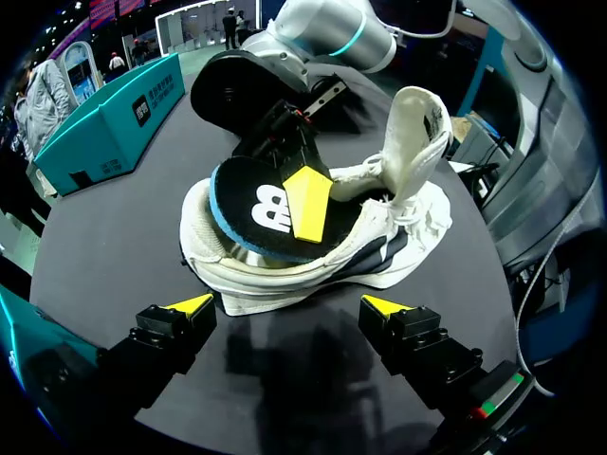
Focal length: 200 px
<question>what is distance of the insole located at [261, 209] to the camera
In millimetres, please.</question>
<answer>105</answer>
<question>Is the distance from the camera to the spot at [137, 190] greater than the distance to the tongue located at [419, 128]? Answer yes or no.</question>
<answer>yes</answer>
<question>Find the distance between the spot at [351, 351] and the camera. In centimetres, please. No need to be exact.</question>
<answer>16</answer>
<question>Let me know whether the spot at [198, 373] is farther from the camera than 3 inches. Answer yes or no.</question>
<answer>yes</answer>
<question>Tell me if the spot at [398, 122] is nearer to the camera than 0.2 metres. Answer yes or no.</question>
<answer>yes</answer>
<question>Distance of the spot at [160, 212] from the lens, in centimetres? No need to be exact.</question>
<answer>22</answer>
